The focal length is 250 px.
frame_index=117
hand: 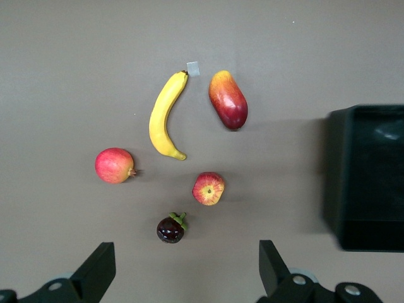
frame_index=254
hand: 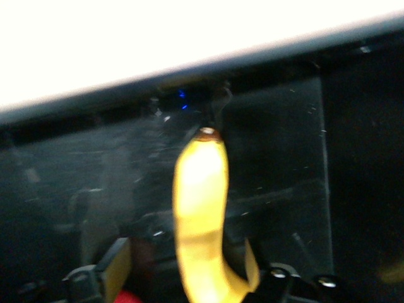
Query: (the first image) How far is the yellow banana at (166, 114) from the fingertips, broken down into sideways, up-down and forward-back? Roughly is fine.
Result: 0.07 m left, then 0.12 m up, then 0.36 m forward
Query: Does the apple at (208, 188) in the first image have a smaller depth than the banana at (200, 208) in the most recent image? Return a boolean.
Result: false
